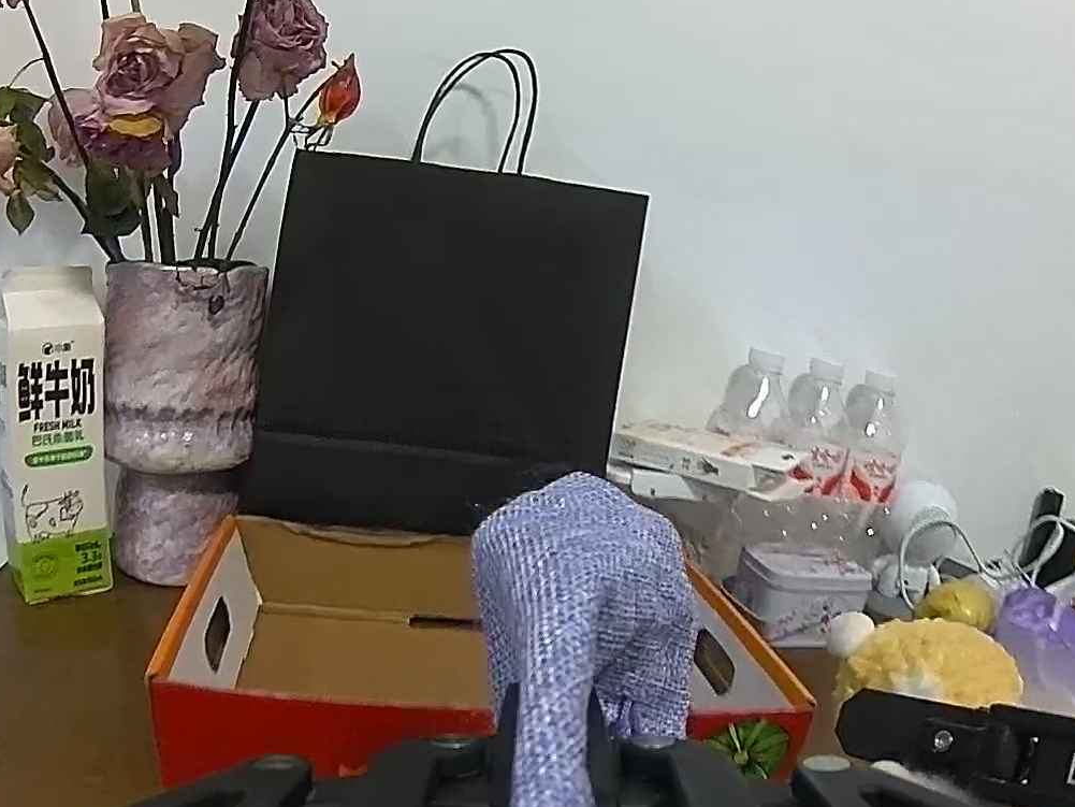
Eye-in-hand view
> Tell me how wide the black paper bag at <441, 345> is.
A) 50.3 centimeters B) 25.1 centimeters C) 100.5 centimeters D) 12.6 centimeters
B)
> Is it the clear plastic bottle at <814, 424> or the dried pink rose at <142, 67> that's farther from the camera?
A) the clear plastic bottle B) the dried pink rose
A)
